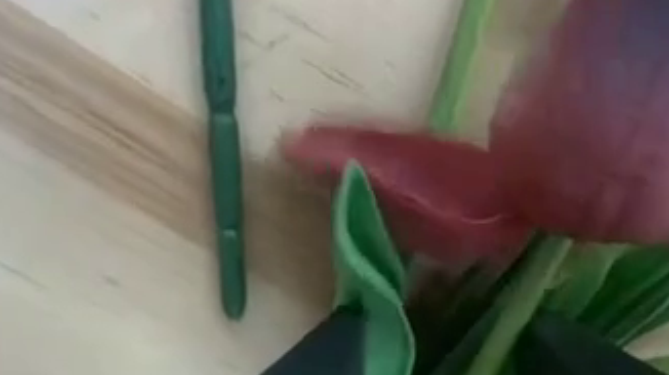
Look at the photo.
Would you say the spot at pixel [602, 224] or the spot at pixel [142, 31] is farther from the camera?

The spot at pixel [142, 31]

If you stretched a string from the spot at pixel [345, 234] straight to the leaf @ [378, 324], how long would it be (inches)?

0.6 inches

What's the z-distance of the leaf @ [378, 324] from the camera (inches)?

4.1 inches

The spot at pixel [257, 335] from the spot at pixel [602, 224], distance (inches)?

2.7 inches

